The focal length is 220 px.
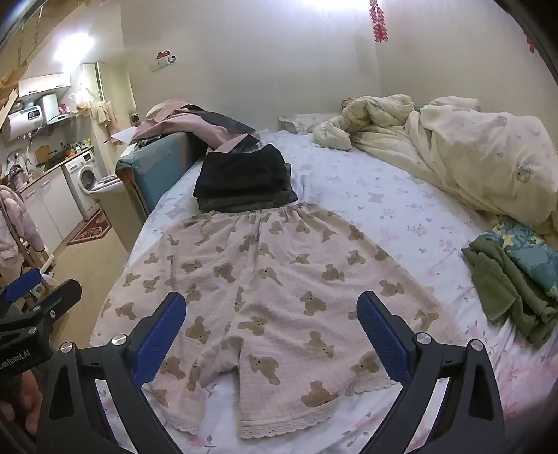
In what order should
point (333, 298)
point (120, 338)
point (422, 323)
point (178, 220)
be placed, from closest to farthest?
point (120, 338) → point (422, 323) → point (333, 298) → point (178, 220)

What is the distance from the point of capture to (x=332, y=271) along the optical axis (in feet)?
1.252

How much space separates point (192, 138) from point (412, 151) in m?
1.057

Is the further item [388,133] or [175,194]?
[388,133]

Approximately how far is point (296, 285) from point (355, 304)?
106 millimetres

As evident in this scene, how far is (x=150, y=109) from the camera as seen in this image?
1.384 metres

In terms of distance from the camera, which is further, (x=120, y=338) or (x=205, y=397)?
(x=205, y=397)

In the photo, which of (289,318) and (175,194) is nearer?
(289,318)

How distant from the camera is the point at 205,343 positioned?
0.282 m

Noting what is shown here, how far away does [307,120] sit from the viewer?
1.434 metres

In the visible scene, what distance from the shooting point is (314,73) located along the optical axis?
1.394 meters

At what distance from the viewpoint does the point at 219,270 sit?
15.45 inches

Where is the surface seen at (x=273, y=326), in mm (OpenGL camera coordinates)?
(-7, -147, -297)

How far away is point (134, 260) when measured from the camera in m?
0.450

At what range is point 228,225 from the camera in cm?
52.7

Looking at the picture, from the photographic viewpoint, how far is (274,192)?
0.590 metres

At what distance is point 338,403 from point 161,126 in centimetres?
125.1

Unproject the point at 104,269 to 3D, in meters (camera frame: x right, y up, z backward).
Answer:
(-1.258, -0.297, -1.166)

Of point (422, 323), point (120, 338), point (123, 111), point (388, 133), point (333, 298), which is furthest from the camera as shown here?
point (123, 111)

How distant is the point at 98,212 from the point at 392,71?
3388mm

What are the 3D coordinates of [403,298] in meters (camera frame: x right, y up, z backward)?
(0.206, -0.116, -0.301)

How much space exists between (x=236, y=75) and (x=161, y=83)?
0.627m

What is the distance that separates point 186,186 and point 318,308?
66.8 centimetres
